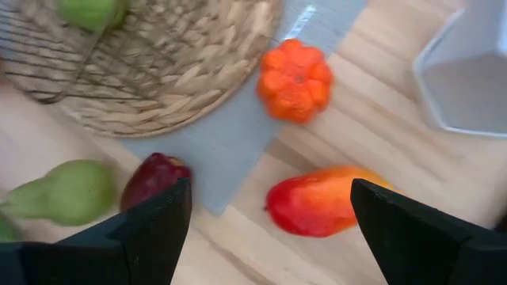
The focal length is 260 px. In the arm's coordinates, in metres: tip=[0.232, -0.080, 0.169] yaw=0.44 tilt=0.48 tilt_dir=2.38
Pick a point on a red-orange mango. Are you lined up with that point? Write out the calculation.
Red-orange mango: at (325, 201)
Where the gripper would land: (290, 174)
Gap right in the image ≈ 0.033 m
Gap up in the image ≈ -0.022 m
Image right, in the arm's axes = (cos(yaw), sin(yaw)) = (cos(0.44), sin(0.44)) = (0.905, 0.426)
Image up, in the arm's axes = (-sin(yaw), cos(yaw)) = (-0.426, 0.905)
Move = gap right × image right + gap up × image up = 0.033 × (0.905, 0.426) + (-0.022) × (-0.426, 0.905) = (0.039, -0.006) m
Goal = tip + move = (0.232, -0.080) + (0.039, -0.006) = (0.271, -0.086) m
Length of the move = √(0.039² + (-0.006)²) = 0.039 m
Lined up (within 0.02 m)? 0.039 ≥ 0.02, so no
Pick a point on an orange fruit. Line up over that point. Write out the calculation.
Orange fruit: at (295, 79)
Where the gripper would land: (290, 174)
Gap right in the image ≈ 0.007 m
Gap up in the image ≈ 0.087 m
Image right, in the arm's axes = (cos(yaw), sin(yaw)) = (cos(0.44), sin(0.44)) = (0.905, 0.426)
Image up, in the arm's axes = (-sin(yaw), cos(yaw)) = (-0.426, 0.905)
Move = gap right × image right + gap up × image up = 0.007 × (0.905, 0.426) + 0.087 × (-0.426, 0.905) = (-0.031, 0.082) m
Goal = tip + move = (0.232, -0.080) + (-0.031, 0.082) = (0.201, 0.002) m
Length of the move = √((-0.031)² + 0.082²) = 0.088 m
Lined up before moving (within 0.02 m)? 0.088 ≥ 0.02, so no
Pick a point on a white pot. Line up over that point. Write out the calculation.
White pot: at (467, 71)
Where the gripper would land: (290, 174)
Gap right in the image ≈ 0.129 m
Gap up in the image ≈ 0.077 m
Image right, in the arm's axes = (cos(yaw), sin(yaw)) = (cos(0.44), sin(0.44)) = (0.905, 0.426)
Image up, in the arm's axes = (-sin(yaw), cos(yaw)) = (-0.426, 0.905)
Move = gap right × image right + gap up × image up = 0.129 × (0.905, 0.426) + 0.077 × (-0.426, 0.905) = (0.084, 0.125) m
Goal = tip + move = (0.232, -0.080) + (0.084, 0.125) = (0.316, 0.045) m
Length of the move = √(0.084² + 0.125²) = 0.151 m
Lined up before moving (within 0.02 m)? 0.151 ≥ 0.02, so no
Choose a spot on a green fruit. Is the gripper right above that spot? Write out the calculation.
Green fruit: at (90, 12)
Where the gripper would land: (290, 174)
Gap right in the image ≈ -0.200 m
Gap up in the image ≈ 0.166 m
Image right, in the arm's axes = (cos(yaw), sin(yaw)) = (cos(0.44), sin(0.44)) = (0.905, 0.426)
Image up, in the arm's axes = (-sin(yaw), cos(yaw)) = (-0.426, 0.905)
Move = gap right × image right + gap up × image up = -0.200 × (0.905, 0.426) + 0.166 × (-0.426, 0.905) = (-0.252, 0.065) m
Goal = tip + move = (0.232, -0.080) + (-0.252, 0.065) = (-0.020, -0.015) m
Length of the move = √((-0.252)² + 0.065²) = 0.260 m
Lined up (within 0.02 m)? 0.260 ≥ 0.02, so no
